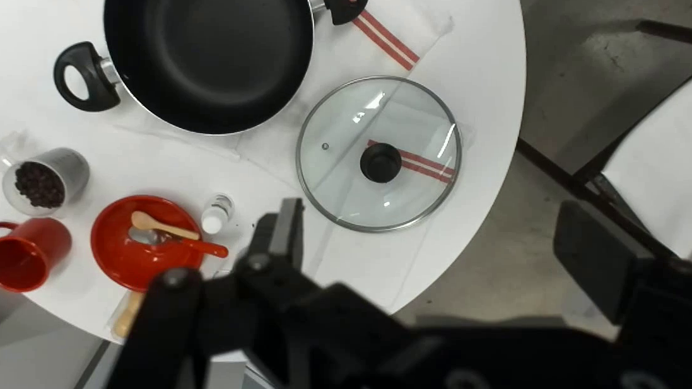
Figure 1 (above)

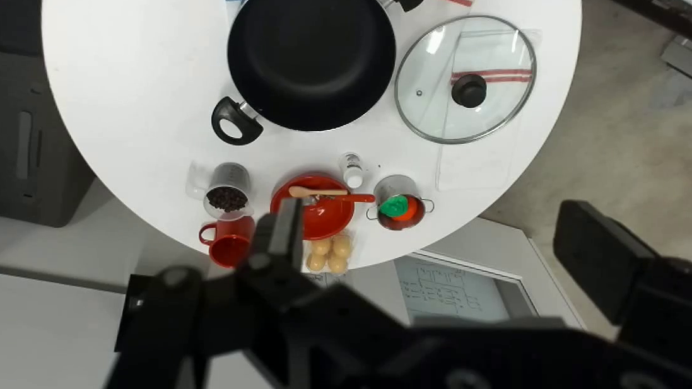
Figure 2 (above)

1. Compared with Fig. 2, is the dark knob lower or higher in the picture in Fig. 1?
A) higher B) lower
B)
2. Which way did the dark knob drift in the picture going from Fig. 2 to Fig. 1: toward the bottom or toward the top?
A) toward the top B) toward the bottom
B)
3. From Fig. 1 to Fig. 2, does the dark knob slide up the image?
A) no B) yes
B)
